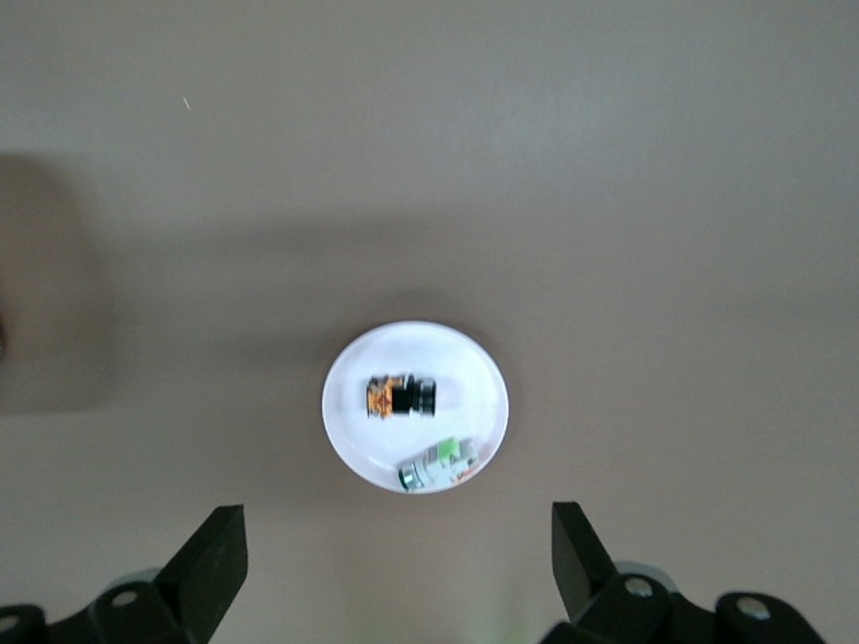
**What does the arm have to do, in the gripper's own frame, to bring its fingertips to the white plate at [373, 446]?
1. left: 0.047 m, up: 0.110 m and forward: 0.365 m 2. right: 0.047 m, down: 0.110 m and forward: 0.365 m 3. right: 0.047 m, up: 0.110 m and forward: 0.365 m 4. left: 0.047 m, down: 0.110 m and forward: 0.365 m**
4

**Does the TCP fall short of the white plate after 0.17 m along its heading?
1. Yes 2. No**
1

